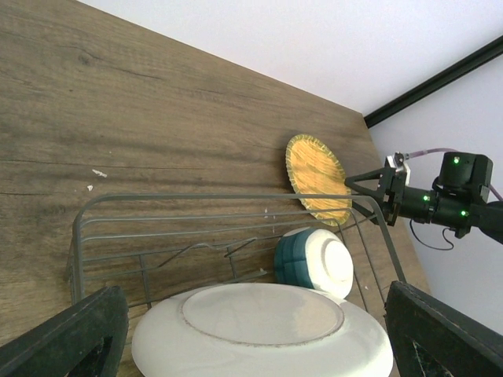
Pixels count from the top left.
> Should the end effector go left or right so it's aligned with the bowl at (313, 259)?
Right, judging by the image.
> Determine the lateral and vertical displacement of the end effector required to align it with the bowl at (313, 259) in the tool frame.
Shift 3 inches right and 6 inches down.
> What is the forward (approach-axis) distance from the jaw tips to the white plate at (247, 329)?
Roughly 3 inches ahead of the tips.
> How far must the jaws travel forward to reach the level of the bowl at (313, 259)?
The bowl at (313, 259): 9 inches.
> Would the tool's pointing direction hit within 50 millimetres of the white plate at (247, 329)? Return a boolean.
false
